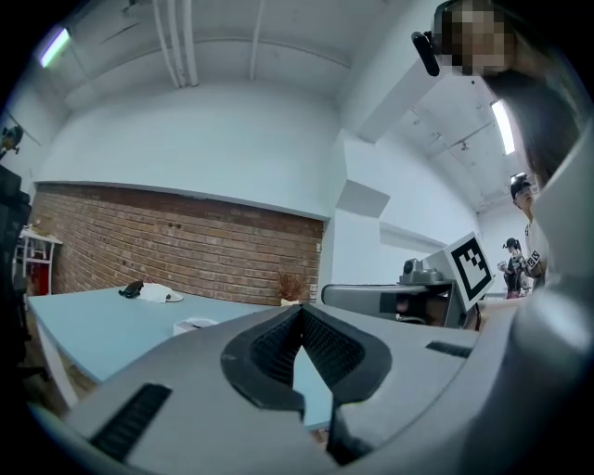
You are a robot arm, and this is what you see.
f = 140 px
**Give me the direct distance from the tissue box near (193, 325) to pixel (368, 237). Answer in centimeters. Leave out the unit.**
110.9

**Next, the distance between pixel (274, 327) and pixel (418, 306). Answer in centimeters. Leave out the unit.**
12.8

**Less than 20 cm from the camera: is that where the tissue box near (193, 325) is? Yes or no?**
no

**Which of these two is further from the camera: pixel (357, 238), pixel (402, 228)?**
pixel (402, 228)

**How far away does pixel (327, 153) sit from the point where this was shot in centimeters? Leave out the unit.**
112.6

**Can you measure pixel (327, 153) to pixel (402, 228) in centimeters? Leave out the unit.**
100.8

